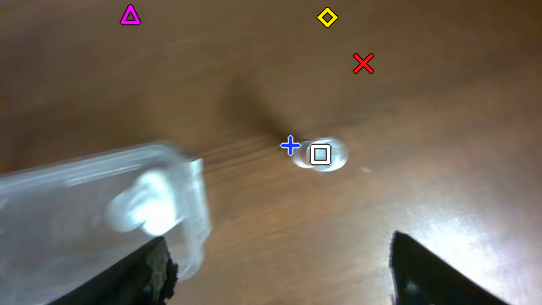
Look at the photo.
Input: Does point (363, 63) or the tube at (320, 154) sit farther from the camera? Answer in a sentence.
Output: Checking point (363, 63) against the tube at (320, 154), the farther from the camera turns out to be point (363, 63).
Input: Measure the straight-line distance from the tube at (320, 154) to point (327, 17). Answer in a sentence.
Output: As the crow flies, the tube at (320, 154) to point (327, 17) is 0.227 m.
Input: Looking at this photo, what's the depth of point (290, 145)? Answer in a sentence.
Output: The distance between the camera and point (290, 145) comes out to 0.357 m.
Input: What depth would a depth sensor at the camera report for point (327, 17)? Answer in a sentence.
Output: Point (327, 17) sits 0.358 m from the camera.
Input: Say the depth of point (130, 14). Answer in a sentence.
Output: Judging by eye, point (130, 14) is 0.367 m from the camera.
